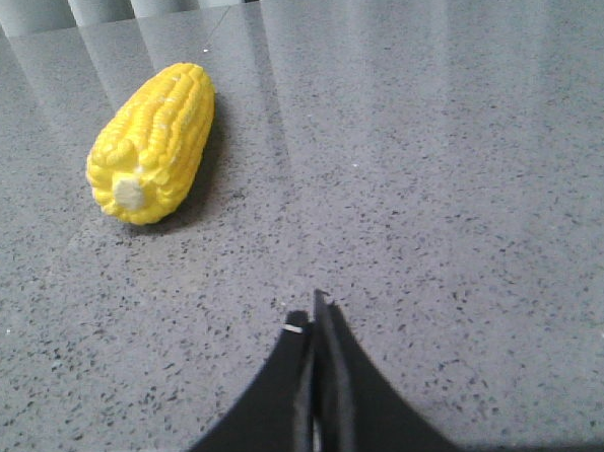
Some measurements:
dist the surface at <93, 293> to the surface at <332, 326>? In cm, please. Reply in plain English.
Roughly 15.7 cm in a straight line.
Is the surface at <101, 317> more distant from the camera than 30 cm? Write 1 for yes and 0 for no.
0
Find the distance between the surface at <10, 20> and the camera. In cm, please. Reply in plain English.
Close to 71.5 cm.
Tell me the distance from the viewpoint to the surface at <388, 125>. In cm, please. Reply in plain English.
Maybe 31.4 cm.
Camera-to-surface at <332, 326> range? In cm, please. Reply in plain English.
Somewhere near 10.1 cm.
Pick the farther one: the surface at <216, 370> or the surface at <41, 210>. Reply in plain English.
Probably the surface at <41, 210>.
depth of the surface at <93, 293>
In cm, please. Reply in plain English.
About 22.4 cm.
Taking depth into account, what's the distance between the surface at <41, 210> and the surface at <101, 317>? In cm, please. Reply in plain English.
Around 11.5 cm, point to point.
